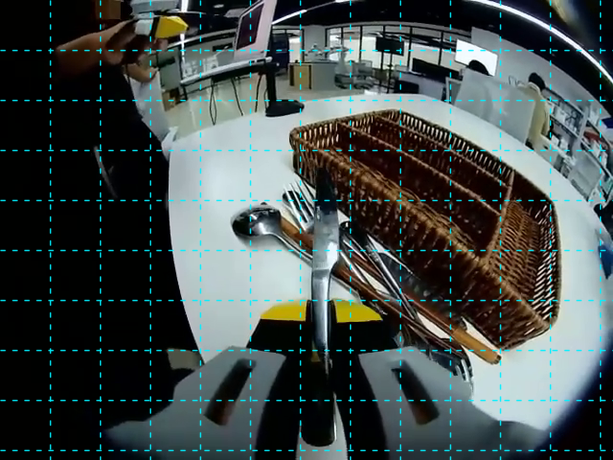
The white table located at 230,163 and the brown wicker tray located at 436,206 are 29.3 centimeters apart.
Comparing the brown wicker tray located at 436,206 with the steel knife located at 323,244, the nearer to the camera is the steel knife.
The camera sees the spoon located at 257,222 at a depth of 18.8 centimeters.
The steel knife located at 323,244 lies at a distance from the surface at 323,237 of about 0.5 centimeters.
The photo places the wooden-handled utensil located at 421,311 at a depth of 12.7 centimeters.
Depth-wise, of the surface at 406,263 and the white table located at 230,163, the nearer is the surface at 406,263.
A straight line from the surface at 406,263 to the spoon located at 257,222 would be 14.2 centimeters long.
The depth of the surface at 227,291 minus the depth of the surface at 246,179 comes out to -11.1 centimeters.
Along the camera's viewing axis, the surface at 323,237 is 13.2 centimeters out.
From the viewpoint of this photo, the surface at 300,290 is 14.7 centimeters away.
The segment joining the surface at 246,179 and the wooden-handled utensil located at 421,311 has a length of 24.8 centimeters.
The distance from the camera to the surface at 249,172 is 26.7 centimeters.
